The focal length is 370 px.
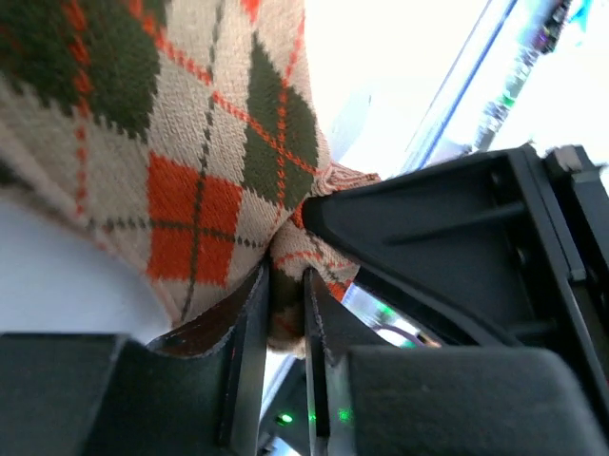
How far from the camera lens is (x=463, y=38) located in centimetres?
28.1

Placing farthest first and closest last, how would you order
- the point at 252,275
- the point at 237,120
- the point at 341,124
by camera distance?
the point at 341,124, the point at 252,275, the point at 237,120

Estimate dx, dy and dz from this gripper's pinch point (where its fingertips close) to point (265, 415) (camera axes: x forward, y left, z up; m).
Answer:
(0.194, 0.029, -0.154)

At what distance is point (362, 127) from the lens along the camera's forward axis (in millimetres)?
196

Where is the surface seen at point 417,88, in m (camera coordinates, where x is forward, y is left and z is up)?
(0.242, -0.075, 0.093)

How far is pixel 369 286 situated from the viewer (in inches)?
6.47

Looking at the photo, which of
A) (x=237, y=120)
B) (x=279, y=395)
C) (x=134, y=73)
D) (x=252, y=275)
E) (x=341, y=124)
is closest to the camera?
(x=134, y=73)

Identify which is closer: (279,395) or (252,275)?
(252,275)

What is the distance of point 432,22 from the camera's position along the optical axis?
206mm

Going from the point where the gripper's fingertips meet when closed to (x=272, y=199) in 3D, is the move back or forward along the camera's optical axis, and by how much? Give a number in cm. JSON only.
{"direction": "back", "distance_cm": 1.9}

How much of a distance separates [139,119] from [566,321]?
0.417 feet

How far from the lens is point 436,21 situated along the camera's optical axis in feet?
0.687

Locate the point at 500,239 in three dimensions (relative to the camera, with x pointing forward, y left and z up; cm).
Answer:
(13.2, -7.0, -0.3)

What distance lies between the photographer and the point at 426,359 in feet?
0.110

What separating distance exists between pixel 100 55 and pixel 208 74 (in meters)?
0.026

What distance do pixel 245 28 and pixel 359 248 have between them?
8.1 cm

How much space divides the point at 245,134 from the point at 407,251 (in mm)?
71

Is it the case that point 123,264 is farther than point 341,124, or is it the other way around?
point 341,124

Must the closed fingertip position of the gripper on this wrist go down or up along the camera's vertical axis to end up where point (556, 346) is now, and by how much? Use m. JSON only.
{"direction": "down", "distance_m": 0.018}

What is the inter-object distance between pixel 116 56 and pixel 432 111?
28.4 cm

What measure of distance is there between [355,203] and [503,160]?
55 millimetres

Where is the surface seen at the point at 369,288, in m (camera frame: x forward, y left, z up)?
(0.165, -0.029, -0.026)

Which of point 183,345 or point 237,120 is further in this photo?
point 237,120

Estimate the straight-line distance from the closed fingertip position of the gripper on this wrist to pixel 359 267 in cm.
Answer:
3.0

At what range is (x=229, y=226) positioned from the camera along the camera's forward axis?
11.9 centimetres

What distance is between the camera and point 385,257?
134 mm

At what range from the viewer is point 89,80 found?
0.065 meters
